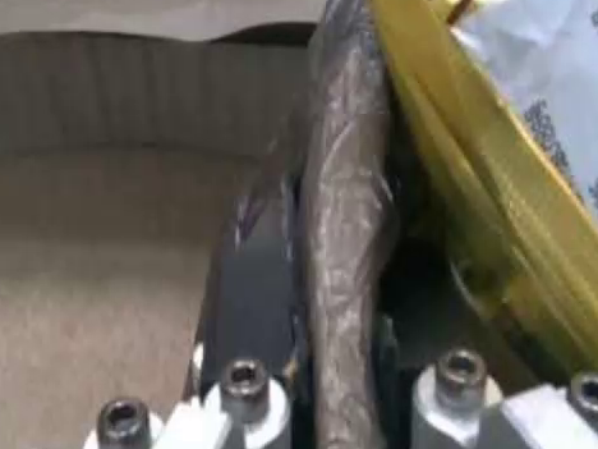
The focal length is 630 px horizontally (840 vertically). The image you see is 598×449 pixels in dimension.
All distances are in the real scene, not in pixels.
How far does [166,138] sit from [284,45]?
0.646 ft

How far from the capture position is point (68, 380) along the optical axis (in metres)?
0.599

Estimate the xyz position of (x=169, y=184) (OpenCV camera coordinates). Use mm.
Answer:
(-158, -36, 754)

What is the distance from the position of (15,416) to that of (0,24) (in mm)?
269

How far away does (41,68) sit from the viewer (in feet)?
2.359

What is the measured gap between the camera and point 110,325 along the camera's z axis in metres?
0.636

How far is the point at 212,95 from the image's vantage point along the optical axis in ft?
2.380

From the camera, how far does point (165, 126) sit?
76.7cm

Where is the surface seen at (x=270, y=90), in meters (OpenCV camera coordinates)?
(-0.033, -0.111, 0.694)

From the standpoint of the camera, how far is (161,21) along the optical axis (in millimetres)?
491

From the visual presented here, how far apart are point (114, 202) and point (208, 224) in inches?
4.67

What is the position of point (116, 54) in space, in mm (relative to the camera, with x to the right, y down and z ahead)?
(-211, -148, 714)

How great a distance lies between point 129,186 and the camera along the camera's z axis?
754mm

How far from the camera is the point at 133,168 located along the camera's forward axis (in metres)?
0.771

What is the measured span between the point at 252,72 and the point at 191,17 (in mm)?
207

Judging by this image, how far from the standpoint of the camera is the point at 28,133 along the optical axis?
768 mm
